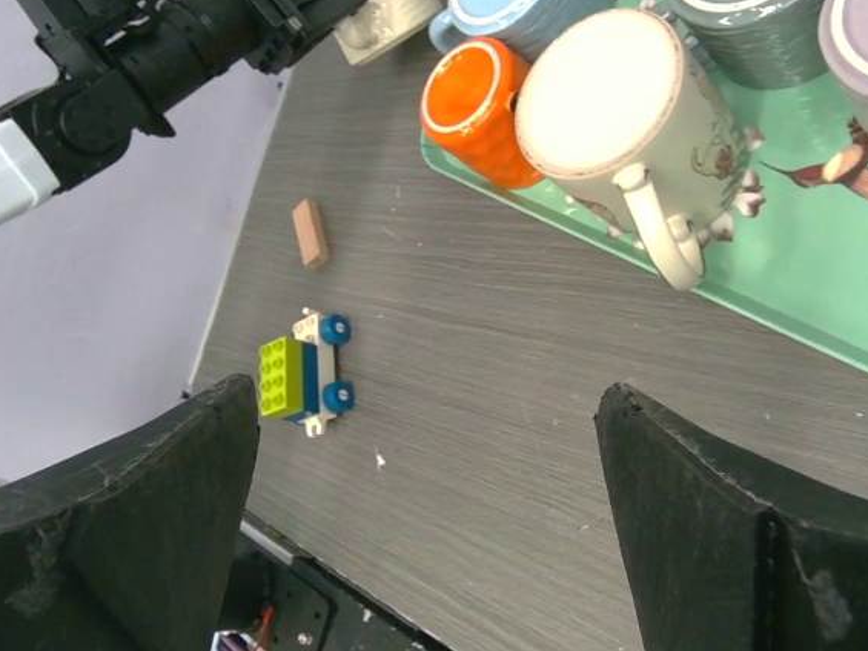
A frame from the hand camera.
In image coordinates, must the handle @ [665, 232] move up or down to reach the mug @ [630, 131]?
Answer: up
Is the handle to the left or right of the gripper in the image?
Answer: right
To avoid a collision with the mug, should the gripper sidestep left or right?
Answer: left
